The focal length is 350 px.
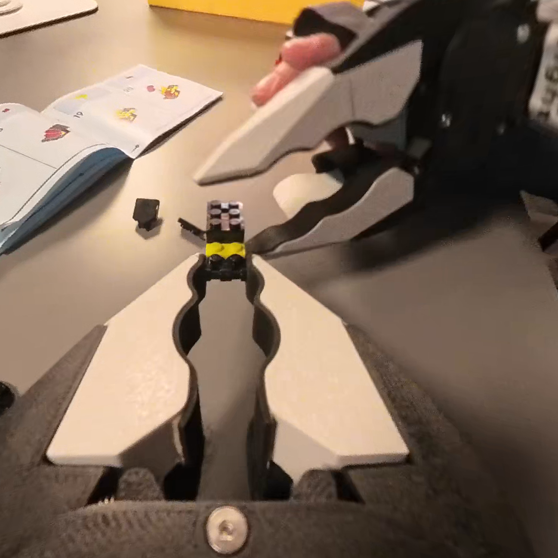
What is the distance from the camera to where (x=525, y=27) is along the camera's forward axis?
168 mm

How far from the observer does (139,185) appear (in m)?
0.24

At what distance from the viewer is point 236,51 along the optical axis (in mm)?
420

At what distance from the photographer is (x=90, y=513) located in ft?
0.15

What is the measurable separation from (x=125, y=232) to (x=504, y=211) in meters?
0.29

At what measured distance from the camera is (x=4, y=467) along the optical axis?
53 millimetres

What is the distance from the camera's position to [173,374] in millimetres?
76

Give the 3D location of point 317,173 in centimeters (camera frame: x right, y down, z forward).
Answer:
(2.0, -6.4, 22.1)

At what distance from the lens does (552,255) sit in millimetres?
1497

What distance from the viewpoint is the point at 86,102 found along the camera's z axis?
291 mm

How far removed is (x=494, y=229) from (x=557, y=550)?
20.5 centimetres

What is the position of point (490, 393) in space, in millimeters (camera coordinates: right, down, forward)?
(108, 61, 199)

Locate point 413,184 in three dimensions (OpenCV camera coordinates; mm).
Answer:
(66, -48, 194)

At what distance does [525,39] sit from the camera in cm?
17.1

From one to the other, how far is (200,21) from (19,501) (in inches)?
22.08
